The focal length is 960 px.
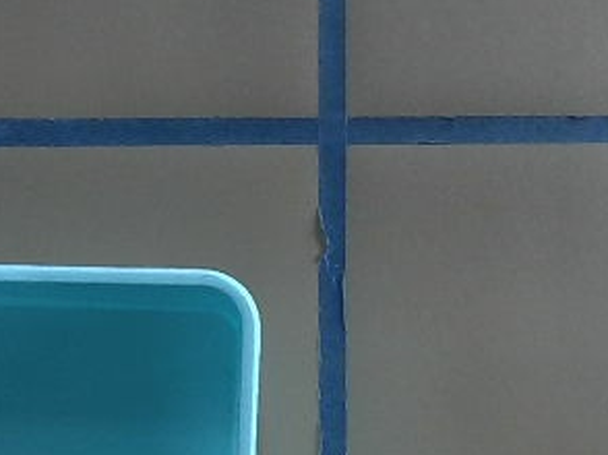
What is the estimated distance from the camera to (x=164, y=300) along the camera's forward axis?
1.129ft

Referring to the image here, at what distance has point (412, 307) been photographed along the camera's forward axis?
1.132 ft

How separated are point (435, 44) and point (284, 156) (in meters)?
0.069

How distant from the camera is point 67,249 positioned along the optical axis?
1.140ft

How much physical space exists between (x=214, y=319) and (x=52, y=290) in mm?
58

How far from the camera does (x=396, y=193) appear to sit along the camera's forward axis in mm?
349

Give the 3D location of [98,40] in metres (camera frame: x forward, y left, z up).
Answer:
(0.354, 0.075, 0.068)

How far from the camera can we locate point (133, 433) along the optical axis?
1.116ft

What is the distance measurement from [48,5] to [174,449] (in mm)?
168

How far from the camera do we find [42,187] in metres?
0.349

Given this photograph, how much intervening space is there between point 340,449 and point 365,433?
0.011 meters

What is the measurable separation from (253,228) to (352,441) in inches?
3.35

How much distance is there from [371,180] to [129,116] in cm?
9.1

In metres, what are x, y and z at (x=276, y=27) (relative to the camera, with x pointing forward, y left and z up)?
(0.354, 0.010, 0.072)

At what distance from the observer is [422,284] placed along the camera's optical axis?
1.134 ft

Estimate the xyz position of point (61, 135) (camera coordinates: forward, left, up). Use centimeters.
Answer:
(35.1, 8.8, 3.3)

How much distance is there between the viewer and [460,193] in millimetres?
348

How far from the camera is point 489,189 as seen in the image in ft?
1.143
